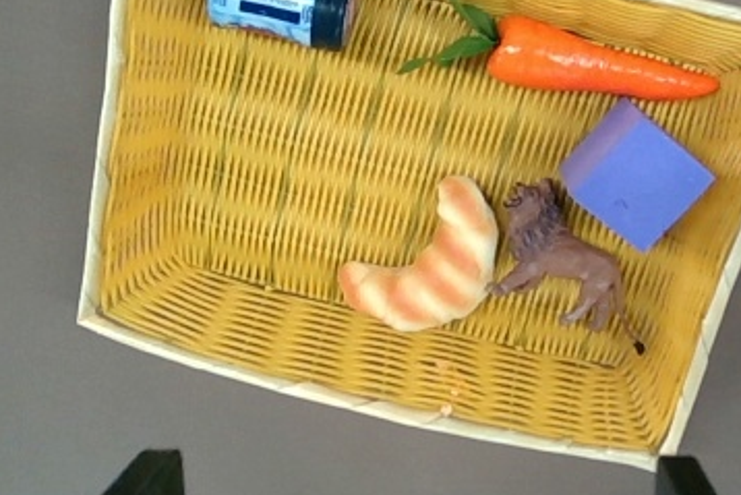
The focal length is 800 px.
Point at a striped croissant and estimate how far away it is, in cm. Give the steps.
Position in the image: (427, 293)
Opposite edges: (376, 316), (493, 214)
Size in pixels = sqrt((493 - 376)^2 + (316 - 214)^2) = 155 px
Real size ≈ 10.1 cm
Depth = focal length * real size / size in pixels = 800 * 10.1 / 155 = 52.1 cm
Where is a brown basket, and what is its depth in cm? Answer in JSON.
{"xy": [265, 162], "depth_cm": 52.8}
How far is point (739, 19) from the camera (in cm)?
43.4
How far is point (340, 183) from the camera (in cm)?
52.9
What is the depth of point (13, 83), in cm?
52.2
